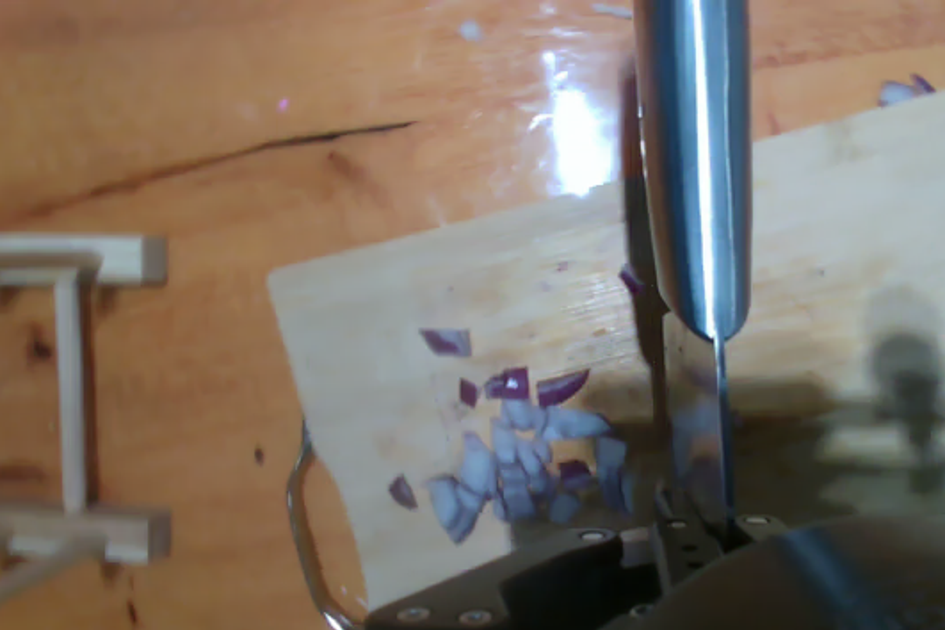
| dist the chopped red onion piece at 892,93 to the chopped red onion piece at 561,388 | 7.1 inches. |
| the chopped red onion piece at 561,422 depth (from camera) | 12.9 inches. |
